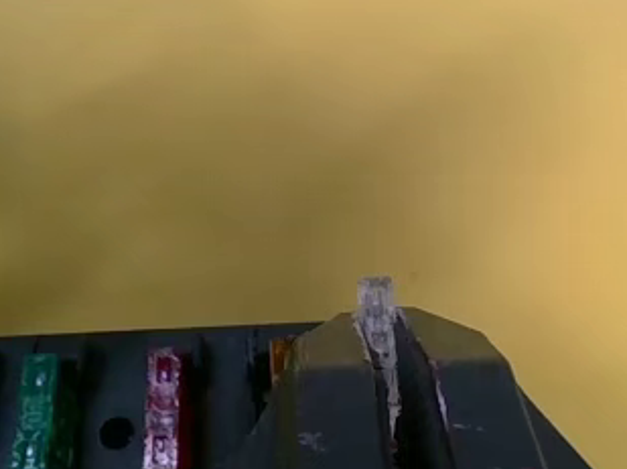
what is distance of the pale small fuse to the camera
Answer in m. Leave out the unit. 0.102
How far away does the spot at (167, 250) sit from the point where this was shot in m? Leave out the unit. 0.168
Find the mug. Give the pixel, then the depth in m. No mug in this image
